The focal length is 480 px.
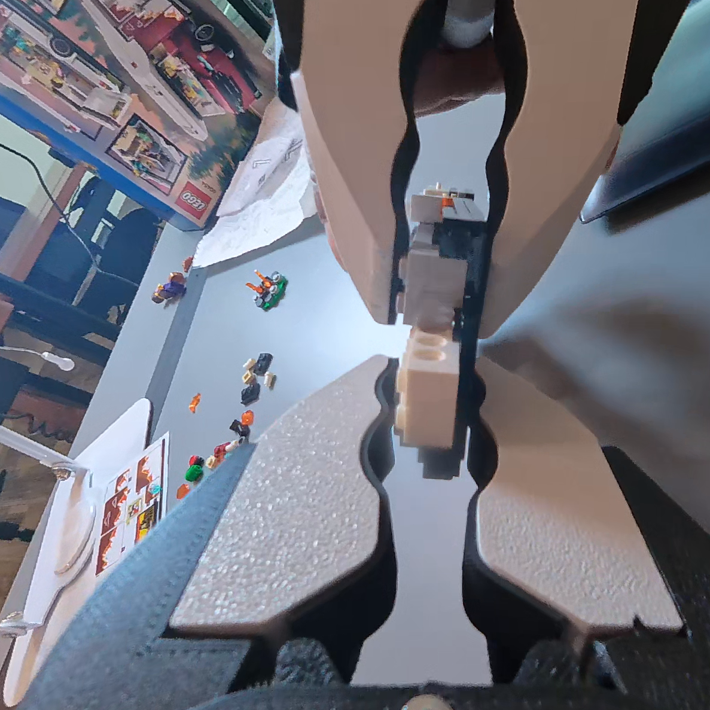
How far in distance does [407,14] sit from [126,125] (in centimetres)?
54.4

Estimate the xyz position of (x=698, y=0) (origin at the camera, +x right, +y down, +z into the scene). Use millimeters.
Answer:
(160, -162, 213)

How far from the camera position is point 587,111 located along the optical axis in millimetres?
100

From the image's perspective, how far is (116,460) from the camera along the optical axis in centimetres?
47.5

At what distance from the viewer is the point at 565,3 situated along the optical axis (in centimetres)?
9.9

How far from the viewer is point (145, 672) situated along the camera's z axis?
6.0 cm

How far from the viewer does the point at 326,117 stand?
0.356 feet

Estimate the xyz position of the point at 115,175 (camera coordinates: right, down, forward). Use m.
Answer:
(-0.243, -0.186, 0.585)

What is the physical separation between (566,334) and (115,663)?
19.2cm

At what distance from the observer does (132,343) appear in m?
0.611

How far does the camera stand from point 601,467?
0.267 feet

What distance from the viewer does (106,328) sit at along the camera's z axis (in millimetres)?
1611

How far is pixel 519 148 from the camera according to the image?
103mm

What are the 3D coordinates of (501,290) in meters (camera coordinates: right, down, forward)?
(0.036, -0.015, 0.110)
